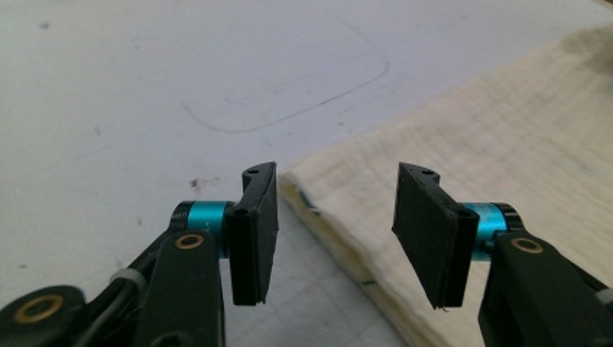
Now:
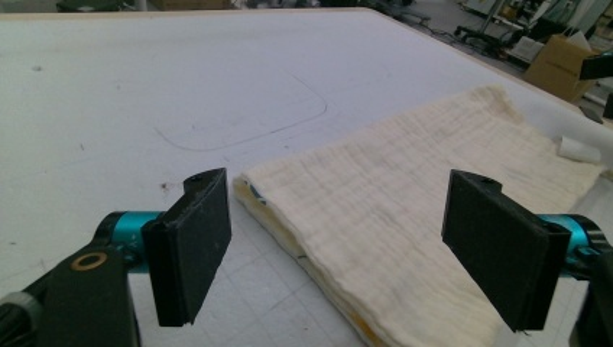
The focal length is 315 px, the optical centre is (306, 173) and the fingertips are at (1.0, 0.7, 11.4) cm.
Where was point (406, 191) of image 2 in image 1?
[498, 186]
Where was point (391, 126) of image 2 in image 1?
[474, 94]
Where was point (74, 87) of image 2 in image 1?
[86, 49]
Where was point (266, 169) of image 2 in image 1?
[319, 166]
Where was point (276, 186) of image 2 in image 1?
[331, 190]
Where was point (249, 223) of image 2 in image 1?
[299, 234]
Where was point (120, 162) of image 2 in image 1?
[143, 151]
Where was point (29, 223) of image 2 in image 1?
[41, 238]
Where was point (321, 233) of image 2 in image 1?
[390, 249]
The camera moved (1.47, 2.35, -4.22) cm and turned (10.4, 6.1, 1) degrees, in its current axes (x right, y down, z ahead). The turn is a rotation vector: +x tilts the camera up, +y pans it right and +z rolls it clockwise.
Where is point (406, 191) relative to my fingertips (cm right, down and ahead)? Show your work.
Same point in image 1: (498, 186)
Lens distortion: small
Without the rotation = (498, 186) rotated by (-10.4, -6.1, -1) degrees = (459, 239)
Parallax in x = 459 - 406 = 53 px
Pixels from centre = 459 - 306 = 153 px
Depth = (focal length * move right - pixels from centre * move ahead) / parallax = (315 * 1.47 - 153 * (-4.22)) / 53 = (463.05 - (-645.66)) / 53 = 1108.71 / 53 = 20.9 cm
Right of the camera = (x - centre x) * depth / focal length = (406 - 306) * 20.9 / 315 = 6.6 cm
Down from the camera = (y - centre y) * depth / focal length = (191 - 173) * 20.9 / 315 = 1.2 cm
Offset = (right, down, depth) - fingertips = (6.6, 1.2, 20.9) - (1.0, 0.7, 11.4) = (5.6, 0.5, 9.5) cm
Is that point where the fingertips would close? no
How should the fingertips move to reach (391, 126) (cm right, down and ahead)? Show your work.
Same point in image 1: (474, 94)
Lens distortion: small
Without the rotation = (474, 94) rotated by (-10.4, -6.1, -1) degrees = (428, 153)
Parallax in x = 428 - 391 = 37 px
Pixels from centre = 428 - 306 = 122 px
Depth = (focal length * move right - pixels from centre * move ahead) / parallax = (315 * 1.47 - 122 * (-4.22)) / 37 = (463.05 - (-514.84)) / 37 = 977.89 / 37 = 26.4 cm
Right of the camera = (x - centre x) * depth / focal length = (391 - 306) * 26.4 / 315 = 7.1 cm
Down from the camera = (y - centre y) * depth / focal length = (126 - 173) * 26.4 / 315 = -3.9 cm
Offset = (right, down, depth) - fingertips = (7.1, -3.9, 26.4) - (1.0, 0.7, 11.4) = (6.1, -4.6, 15.0) cm
Is that point where the fingertips would close? no
